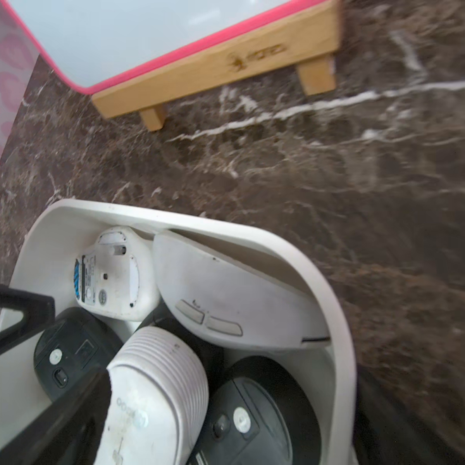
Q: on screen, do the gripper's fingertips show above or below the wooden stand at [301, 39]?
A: Below
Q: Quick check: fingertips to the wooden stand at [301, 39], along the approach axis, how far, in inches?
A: 4.0 in
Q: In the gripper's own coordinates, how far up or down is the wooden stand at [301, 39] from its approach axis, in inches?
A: Up: 4.4 in
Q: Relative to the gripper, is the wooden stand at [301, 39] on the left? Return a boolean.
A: False
